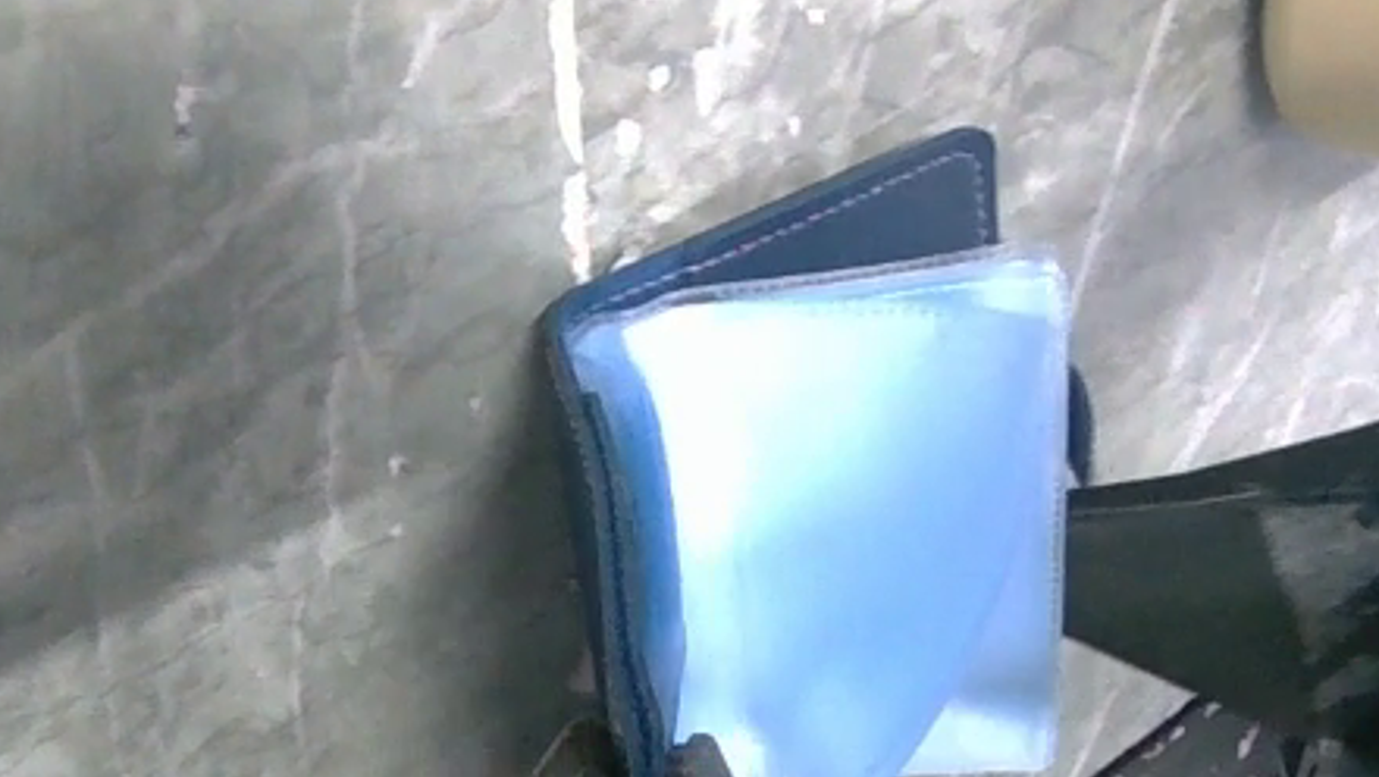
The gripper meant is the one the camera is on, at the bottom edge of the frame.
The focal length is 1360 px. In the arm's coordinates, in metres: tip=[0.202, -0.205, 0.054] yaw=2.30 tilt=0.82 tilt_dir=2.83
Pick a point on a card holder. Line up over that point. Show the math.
Card holder: pixel (825, 502)
Where the gripper would land: (404, 583)
Error right in the picture ≈ 0.056 m
Error up in the picture ≈ 0.003 m
Picture right, in the arm's axes = (cos(yaw), sin(yaw)) = (cos(2.30), sin(2.30)) = (-0.666, 0.746)
Picture up, in the arm's axes = (-sin(yaw), cos(yaw)) = (-0.746, -0.666)
Move = error right * picture right + error up * picture up = 0.056 * (-0.666, 0.746) + 0.003 * (-0.746, -0.666) = (-0.040, 0.040) m
New position = tip + move = (0.202, -0.205) + (-0.040, 0.040) = (0.162, -0.165) m
Length of the move = sqrt((-0.040)^2 + 0.040^2) = 0.057 m
Lined up before the move (within 0.02 m)? 0.057 >= 0.02, so no
